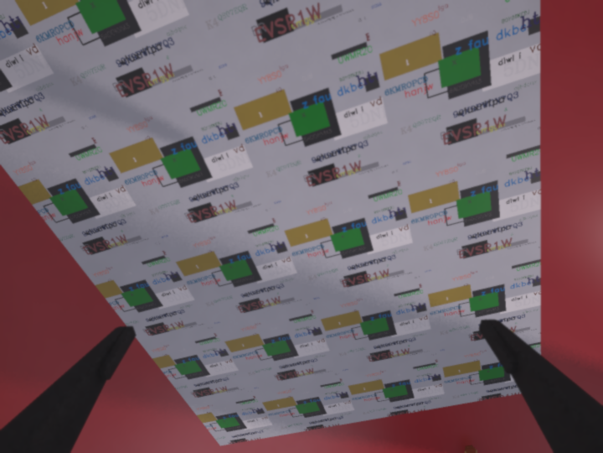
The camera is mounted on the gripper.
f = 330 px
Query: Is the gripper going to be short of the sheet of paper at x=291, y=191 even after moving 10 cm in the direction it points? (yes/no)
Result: No
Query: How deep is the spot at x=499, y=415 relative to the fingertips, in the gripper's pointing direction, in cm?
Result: Estimated 5.2 cm.
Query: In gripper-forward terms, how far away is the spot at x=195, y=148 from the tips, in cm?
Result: Close to 5.4 cm.
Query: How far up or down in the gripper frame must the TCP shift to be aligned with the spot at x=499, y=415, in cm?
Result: I'd say 12.6 cm down.
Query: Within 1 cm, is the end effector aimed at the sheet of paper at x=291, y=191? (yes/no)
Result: No
